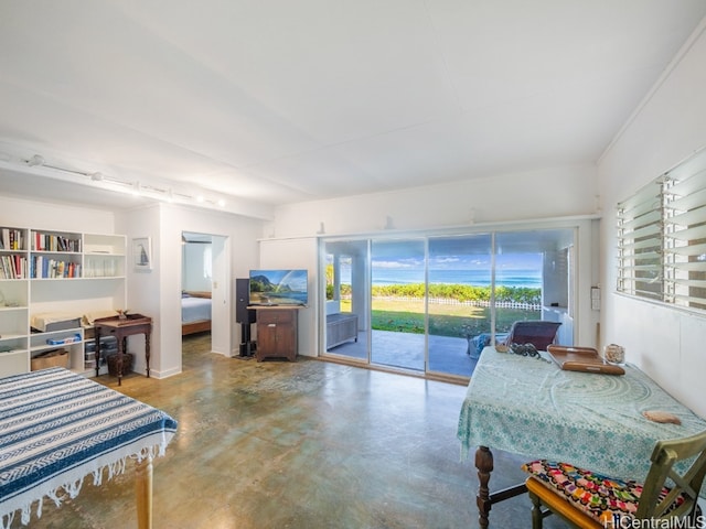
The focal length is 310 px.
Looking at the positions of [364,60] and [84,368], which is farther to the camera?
[84,368]

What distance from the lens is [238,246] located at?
5445 millimetres

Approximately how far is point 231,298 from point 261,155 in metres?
2.99

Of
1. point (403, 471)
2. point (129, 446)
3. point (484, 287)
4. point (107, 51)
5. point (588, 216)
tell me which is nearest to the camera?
point (129, 446)

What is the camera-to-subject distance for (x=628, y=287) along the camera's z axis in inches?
98.3

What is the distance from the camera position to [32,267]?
3.70 meters

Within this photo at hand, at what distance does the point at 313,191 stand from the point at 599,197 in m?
3.54

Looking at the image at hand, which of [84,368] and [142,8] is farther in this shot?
[84,368]

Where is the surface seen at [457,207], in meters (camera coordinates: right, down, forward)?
(1.42, -0.77, 4.20)

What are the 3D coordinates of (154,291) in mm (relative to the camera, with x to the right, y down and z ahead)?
(-2734, 373, 4262)

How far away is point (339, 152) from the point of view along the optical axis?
311 centimetres

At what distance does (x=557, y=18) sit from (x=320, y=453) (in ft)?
10.3

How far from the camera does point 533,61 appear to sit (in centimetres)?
174

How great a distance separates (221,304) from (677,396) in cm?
550

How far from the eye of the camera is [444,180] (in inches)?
162

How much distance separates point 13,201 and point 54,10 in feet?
12.3

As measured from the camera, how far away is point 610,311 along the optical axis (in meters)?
2.92

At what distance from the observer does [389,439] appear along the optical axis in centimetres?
271

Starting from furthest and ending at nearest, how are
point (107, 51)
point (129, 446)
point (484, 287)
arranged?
point (484, 287) → point (107, 51) → point (129, 446)

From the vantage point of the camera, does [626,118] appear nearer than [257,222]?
Yes

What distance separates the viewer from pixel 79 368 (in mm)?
4250

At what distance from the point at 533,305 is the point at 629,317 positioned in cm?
178

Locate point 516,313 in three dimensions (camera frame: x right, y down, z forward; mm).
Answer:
(2208, 662, 4160)
